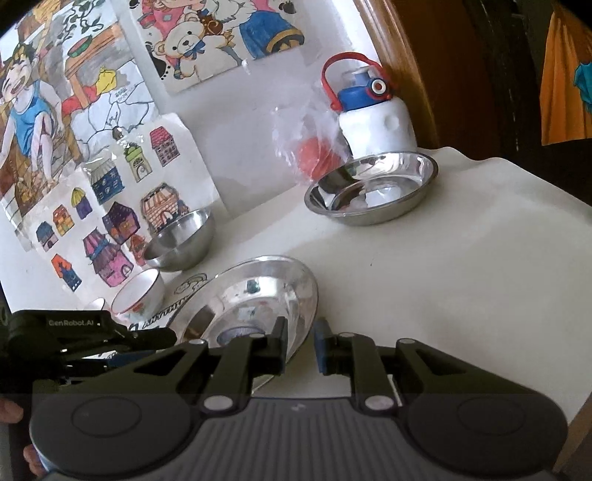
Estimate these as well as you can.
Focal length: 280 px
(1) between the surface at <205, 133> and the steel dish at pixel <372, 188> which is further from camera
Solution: surface at <205, 133>
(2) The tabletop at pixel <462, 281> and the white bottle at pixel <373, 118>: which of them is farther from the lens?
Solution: white bottle
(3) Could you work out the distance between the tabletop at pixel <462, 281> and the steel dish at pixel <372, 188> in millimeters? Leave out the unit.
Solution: 191
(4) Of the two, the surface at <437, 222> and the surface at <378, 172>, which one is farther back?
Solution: surface at <378, 172>
